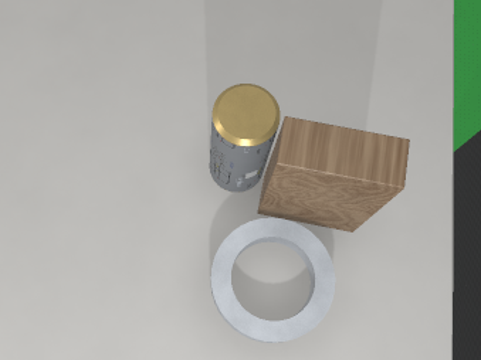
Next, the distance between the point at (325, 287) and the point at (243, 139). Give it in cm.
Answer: 16.7
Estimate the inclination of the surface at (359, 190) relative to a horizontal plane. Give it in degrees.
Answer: 90
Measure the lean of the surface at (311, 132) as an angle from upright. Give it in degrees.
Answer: 90
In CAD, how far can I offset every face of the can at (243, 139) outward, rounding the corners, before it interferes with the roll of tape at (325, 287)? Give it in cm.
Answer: 3.4
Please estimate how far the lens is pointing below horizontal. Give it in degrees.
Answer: 72
